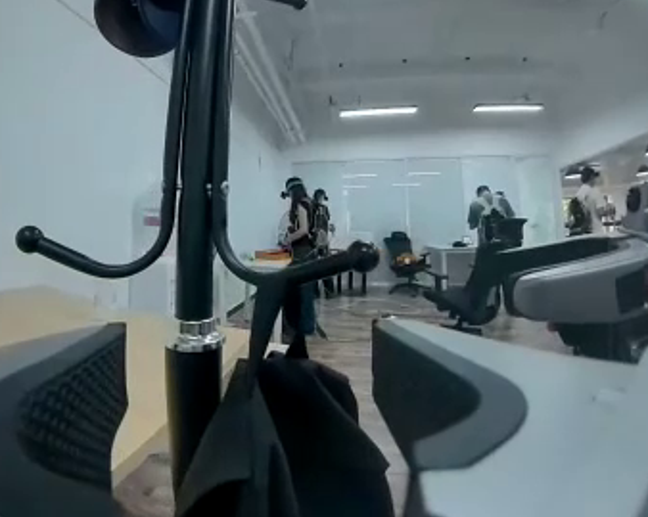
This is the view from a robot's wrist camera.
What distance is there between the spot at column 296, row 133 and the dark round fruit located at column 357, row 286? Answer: not in the image
